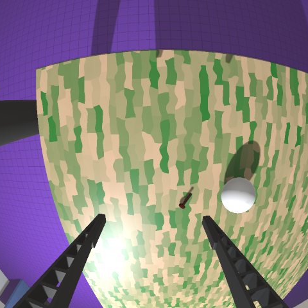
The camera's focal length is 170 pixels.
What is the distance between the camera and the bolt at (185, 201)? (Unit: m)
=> About 0.222 m.
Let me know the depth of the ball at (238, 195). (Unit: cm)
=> About 18.1 cm.
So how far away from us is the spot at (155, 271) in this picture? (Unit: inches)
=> About 10.7 in.
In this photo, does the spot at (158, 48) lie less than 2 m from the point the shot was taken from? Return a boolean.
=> True
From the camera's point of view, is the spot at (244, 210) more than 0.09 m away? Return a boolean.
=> True
